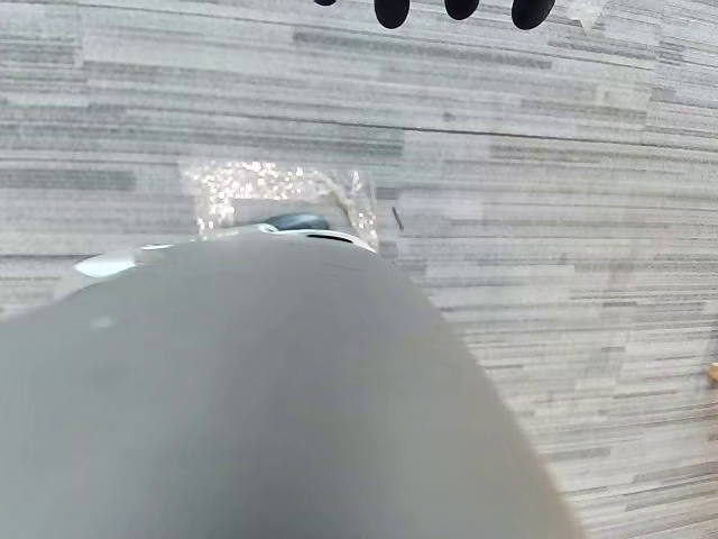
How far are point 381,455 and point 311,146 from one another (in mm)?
505

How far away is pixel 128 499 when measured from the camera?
3.26 inches

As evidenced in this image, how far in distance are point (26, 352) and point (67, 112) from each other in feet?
1.701

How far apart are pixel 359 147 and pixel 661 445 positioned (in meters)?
0.928

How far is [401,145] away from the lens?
55.6 cm

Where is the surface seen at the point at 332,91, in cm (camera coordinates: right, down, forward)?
(-5.5, -28.8, 52.1)

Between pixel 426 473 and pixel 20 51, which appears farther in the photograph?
pixel 20 51

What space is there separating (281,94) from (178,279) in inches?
17.46

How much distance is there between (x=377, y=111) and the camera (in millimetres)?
539

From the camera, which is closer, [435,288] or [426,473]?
[426,473]

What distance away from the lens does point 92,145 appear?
0.473 m

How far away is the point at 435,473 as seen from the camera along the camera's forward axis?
0.112 meters

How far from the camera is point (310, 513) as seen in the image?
0.288 ft

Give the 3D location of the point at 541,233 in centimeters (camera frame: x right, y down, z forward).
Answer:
(32.4, -8.8, 63.8)

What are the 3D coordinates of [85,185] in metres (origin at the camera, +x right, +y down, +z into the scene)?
(-0.398, -0.133, 0.479)

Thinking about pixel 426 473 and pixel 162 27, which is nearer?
pixel 426 473

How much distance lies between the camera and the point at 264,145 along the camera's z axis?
1.685ft

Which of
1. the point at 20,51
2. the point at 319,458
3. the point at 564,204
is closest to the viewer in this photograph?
the point at 319,458

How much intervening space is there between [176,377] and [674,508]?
1154 mm

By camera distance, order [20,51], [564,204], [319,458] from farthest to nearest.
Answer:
1. [564,204]
2. [20,51]
3. [319,458]

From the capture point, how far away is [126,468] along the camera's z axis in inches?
3.42

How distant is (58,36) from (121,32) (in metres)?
0.080

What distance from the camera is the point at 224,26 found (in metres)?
0.480
